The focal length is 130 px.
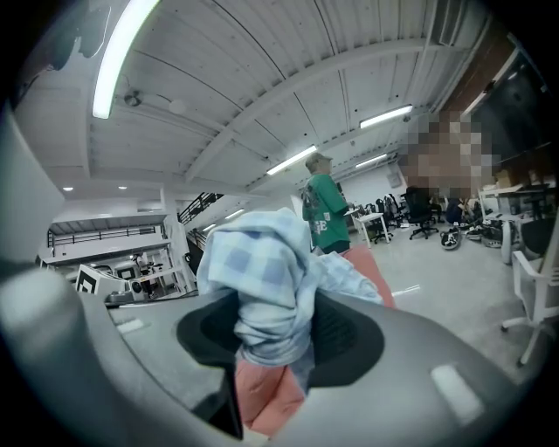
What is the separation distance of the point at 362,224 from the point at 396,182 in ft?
10.829

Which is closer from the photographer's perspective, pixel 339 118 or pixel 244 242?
pixel 244 242

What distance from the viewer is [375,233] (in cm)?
337.2

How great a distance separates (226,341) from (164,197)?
10.191 ft

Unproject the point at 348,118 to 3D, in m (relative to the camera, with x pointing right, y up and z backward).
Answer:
(1.523, 2.348, -2.230)

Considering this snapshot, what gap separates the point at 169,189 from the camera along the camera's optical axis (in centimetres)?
223.5

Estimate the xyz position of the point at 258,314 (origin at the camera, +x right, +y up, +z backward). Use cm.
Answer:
(-1.5, -6.4, -8.3)

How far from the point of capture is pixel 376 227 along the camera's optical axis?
3256mm

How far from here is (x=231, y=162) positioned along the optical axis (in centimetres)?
284.5

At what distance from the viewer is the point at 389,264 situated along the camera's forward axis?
1.904m

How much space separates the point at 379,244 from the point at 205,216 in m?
6.438

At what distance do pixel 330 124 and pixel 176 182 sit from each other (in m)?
3.607

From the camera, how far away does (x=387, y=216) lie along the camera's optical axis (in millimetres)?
3554

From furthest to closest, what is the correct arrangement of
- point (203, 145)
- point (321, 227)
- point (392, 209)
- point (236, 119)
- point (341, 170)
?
point (341, 170), point (392, 209), point (203, 145), point (236, 119), point (321, 227)

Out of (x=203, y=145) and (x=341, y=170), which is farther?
(x=341, y=170)

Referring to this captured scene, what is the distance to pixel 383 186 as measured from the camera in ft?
14.296

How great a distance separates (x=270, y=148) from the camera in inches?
109.41

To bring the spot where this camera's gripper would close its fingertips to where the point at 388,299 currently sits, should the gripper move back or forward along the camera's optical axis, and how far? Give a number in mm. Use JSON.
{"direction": "forward", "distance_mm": 283}

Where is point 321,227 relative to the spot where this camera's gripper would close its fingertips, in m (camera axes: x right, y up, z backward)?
(0.350, 0.033, -0.936)

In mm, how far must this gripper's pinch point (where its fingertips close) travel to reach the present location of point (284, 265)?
32

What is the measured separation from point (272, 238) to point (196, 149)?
284.9cm

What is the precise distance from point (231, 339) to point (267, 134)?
2916mm

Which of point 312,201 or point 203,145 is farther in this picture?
point 203,145

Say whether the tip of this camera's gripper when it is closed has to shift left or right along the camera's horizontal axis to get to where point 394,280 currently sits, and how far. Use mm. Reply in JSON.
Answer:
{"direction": "right", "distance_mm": 1655}

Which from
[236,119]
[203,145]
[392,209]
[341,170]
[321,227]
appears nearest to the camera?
[321,227]

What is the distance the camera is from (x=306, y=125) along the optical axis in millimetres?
2289

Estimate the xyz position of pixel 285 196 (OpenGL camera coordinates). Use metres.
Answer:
(0.203, 1.026, -4.740)
